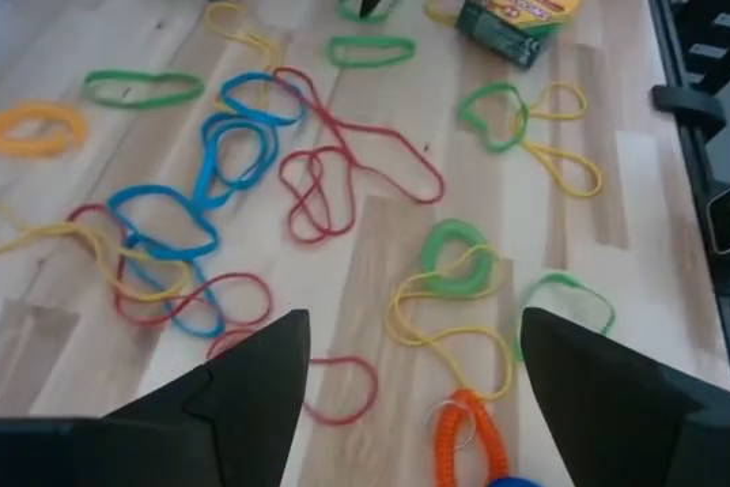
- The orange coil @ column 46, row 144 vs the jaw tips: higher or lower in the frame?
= higher
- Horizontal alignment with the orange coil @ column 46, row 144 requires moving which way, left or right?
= left
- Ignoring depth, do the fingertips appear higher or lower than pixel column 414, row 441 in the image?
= higher
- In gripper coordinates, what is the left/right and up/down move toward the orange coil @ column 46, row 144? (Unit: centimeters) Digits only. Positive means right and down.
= [-22.2, -2.3]
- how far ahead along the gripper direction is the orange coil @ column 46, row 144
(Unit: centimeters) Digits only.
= 18.4
